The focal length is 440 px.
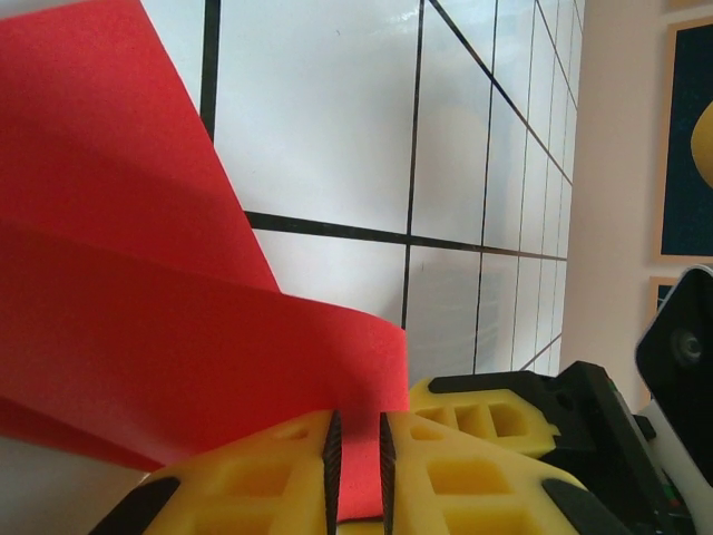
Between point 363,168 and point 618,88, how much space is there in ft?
2.161

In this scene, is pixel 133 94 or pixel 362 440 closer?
pixel 133 94

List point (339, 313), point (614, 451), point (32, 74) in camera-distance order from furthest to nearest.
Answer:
1. point (614, 451)
2. point (339, 313)
3. point (32, 74)

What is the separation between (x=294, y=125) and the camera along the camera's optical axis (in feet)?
0.377

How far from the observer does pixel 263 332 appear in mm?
81

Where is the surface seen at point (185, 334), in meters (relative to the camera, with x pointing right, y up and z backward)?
(-0.030, -0.011, -0.077)

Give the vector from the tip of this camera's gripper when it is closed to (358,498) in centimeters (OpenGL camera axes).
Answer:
(-0.1, -2.1, -1.1)

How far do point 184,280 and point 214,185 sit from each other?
25 millimetres

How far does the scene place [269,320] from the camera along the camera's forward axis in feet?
0.263

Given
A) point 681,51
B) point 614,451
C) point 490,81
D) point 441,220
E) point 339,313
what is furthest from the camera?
point 681,51

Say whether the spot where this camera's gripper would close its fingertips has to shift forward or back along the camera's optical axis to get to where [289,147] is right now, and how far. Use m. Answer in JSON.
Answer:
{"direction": "forward", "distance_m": 0.020}

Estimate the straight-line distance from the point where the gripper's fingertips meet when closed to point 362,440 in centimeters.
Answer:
0.4

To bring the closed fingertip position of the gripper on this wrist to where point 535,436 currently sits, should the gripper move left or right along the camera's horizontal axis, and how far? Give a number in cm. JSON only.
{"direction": "right", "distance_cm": 5.1}

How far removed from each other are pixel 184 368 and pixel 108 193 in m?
0.033

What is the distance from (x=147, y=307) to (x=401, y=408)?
60 mm

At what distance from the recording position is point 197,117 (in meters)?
0.086

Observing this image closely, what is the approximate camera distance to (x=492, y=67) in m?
0.257

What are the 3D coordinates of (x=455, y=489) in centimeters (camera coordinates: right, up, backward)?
(1.6, -3.6, -7.1)

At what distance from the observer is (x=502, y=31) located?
269 mm

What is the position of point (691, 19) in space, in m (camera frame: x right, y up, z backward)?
(0.458, 0.340, -0.595)

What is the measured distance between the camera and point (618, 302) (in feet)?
2.068

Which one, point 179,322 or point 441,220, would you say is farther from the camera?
point 441,220

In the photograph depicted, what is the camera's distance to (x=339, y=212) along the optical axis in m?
0.135

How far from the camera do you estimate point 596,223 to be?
643 mm

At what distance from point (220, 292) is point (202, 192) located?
0.079 feet

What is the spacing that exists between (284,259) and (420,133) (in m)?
0.095

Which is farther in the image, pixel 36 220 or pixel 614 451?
pixel 614 451
